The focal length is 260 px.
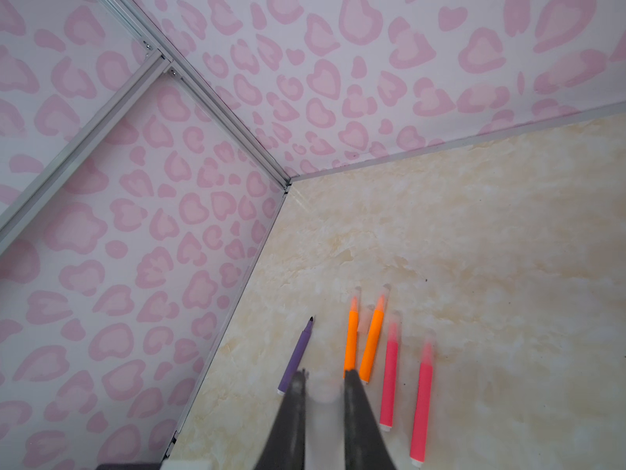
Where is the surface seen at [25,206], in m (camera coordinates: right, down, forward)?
(-0.445, -0.042, 0.424)

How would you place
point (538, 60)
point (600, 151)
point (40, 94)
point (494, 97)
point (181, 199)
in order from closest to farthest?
point (600, 151) < point (538, 60) < point (494, 97) < point (40, 94) < point (181, 199)

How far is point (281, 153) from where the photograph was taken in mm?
748

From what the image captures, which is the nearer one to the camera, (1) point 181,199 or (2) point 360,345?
(2) point 360,345

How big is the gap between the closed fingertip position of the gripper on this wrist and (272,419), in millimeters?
404

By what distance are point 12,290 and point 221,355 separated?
35.4cm

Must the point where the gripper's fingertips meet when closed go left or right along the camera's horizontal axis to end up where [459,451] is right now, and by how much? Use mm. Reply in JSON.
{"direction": "right", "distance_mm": 154}

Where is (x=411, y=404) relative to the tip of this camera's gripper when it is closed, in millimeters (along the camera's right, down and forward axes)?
(120, 145, 226)

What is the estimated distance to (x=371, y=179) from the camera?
0.573 metres

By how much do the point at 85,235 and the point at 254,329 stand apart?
0.357m

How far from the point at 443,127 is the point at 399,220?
199 mm

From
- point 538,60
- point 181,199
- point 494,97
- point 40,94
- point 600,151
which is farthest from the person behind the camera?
point 181,199

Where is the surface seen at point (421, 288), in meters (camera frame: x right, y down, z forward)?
(0.162, 0.075, 0.384)

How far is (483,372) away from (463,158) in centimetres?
32.8

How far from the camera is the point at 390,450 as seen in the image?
30.9 centimetres

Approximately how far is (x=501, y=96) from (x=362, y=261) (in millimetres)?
342

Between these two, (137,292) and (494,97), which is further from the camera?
(137,292)

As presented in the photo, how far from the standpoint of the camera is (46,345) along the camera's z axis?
46.6 cm

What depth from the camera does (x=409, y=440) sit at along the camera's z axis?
304 mm

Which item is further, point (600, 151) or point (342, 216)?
point (342, 216)

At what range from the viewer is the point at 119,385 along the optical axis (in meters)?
0.539

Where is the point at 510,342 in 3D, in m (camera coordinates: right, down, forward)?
(0.226, 0.115, 0.292)

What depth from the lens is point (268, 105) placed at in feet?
2.044

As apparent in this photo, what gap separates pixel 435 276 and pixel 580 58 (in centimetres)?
33.8

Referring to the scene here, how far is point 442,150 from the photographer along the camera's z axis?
19.66 inches

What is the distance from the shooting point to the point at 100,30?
519 mm

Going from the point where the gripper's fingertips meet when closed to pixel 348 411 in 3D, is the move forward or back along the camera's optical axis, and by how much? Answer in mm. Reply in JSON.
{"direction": "back", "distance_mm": 22}
